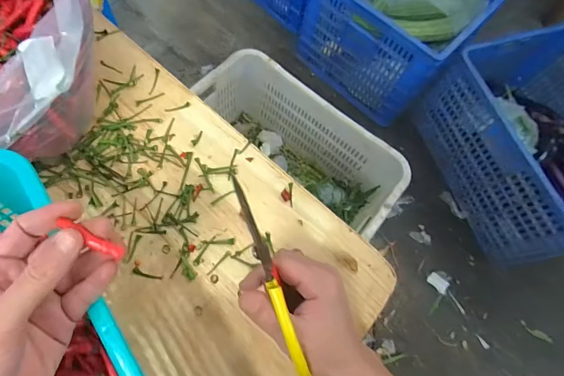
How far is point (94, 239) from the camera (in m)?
0.240
